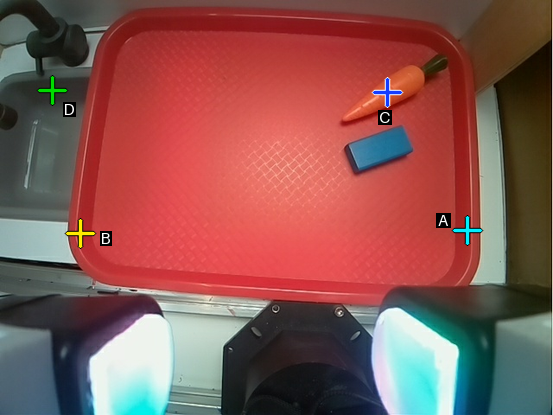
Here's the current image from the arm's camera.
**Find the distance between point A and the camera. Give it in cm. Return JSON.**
{"estimate_cm": 27.7}

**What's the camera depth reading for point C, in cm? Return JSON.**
{"estimate_cm": 28.5}

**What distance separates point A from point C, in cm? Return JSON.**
{"estimate_cm": 16.2}

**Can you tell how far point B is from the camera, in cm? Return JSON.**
{"estimate_cm": 28.5}

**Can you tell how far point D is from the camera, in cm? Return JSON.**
{"estimate_cm": 31.4}

